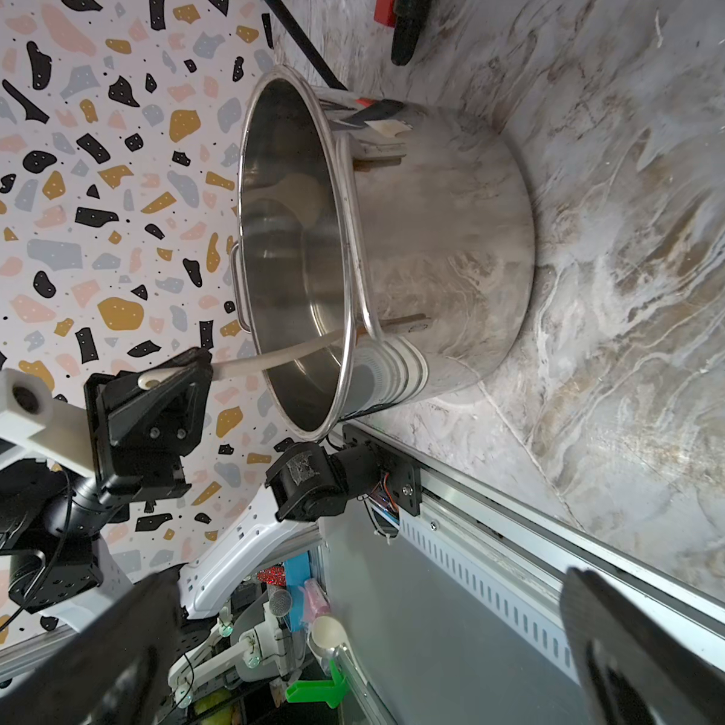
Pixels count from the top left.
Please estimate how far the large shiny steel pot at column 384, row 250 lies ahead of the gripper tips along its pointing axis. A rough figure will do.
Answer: about 180 mm
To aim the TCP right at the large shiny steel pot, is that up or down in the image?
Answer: up
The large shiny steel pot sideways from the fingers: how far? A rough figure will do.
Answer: right by 4 mm
